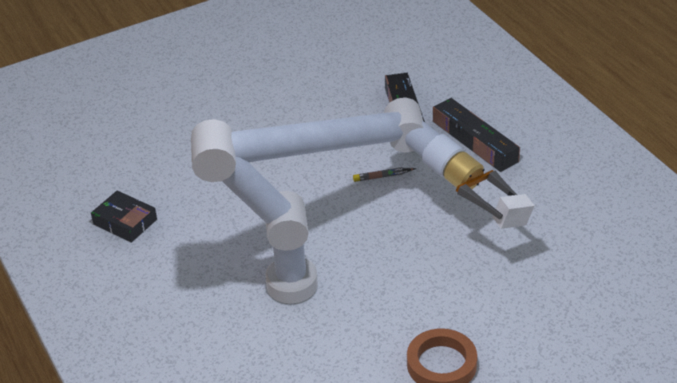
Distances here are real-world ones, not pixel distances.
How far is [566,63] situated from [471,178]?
2021mm

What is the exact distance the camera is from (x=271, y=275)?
6.866 feet

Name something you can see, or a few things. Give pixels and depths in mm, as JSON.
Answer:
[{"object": "block", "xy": [514, 211], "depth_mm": 2039}]

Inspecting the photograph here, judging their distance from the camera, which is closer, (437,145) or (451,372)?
(451,372)

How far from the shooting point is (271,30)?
269.6cm

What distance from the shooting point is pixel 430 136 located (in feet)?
7.004

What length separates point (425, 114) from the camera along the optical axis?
245.7cm

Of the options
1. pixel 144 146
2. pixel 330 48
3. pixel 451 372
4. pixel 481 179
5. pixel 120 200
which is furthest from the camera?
pixel 330 48

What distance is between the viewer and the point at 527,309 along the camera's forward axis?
206.0cm

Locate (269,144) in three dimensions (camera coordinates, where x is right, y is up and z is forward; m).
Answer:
(-0.107, 0.074, 1.951)

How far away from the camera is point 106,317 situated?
82.05 inches

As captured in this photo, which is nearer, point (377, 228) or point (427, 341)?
point (427, 341)

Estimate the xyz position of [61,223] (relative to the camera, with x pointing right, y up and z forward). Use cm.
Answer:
(-49.8, -5.8, 226.3)

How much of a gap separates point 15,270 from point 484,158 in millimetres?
868

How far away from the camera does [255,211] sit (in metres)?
1.973

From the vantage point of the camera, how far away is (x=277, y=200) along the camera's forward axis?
197.2cm

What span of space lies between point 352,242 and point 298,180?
0.197 meters

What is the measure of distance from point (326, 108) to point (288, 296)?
1.753 ft
